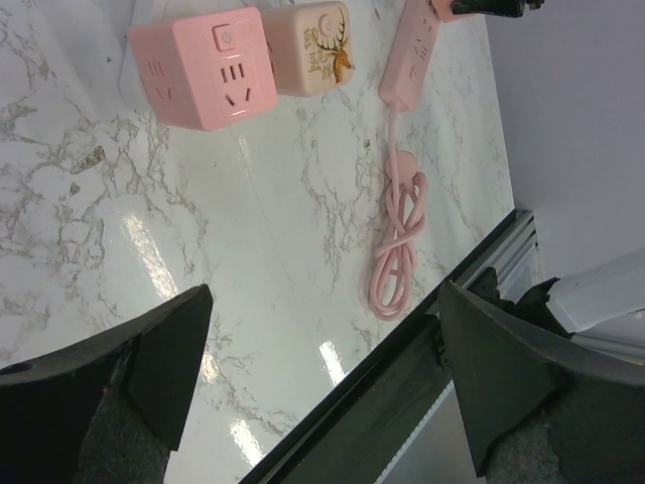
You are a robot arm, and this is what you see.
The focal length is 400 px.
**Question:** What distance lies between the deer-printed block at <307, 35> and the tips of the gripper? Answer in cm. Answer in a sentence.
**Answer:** The straight-line distance between the gripper tips and the deer-printed block at <307, 35> is 19.5cm.

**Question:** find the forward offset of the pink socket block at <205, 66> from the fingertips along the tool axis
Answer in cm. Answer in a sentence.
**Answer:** The pink socket block at <205, 66> lies ahead of the gripper tips, along the gripper axis, by 13.3cm.

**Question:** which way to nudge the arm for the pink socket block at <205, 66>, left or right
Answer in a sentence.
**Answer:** Aligning the TCP with the pink socket block at <205, 66> requires a shift to the left.

